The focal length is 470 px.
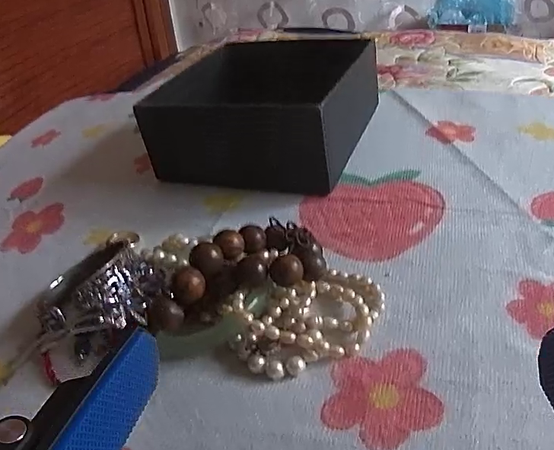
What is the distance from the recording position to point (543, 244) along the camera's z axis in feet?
0.68

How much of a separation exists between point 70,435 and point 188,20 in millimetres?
2563

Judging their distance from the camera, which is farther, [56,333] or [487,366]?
[56,333]

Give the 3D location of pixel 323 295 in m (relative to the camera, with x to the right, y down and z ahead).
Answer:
(0.020, 0.031, 0.205)

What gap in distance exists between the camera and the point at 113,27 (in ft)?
4.07

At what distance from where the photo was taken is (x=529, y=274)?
19.2 centimetres

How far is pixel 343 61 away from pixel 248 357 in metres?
0.24

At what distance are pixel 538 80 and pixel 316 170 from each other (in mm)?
1044

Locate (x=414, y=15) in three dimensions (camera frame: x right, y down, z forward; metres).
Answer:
(0.614, -0.972, 1.953)

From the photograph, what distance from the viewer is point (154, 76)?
124.4 cm

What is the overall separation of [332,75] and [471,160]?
129 mm

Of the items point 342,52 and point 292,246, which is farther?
point 342,52

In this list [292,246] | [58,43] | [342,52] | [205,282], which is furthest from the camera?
[58,43]

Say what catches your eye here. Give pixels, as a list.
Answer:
- green bangle (201,339)

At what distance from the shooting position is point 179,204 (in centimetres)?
29.2

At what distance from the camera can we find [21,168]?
1.279 feet

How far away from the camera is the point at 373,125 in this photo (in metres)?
0.33

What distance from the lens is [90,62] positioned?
1.18 m
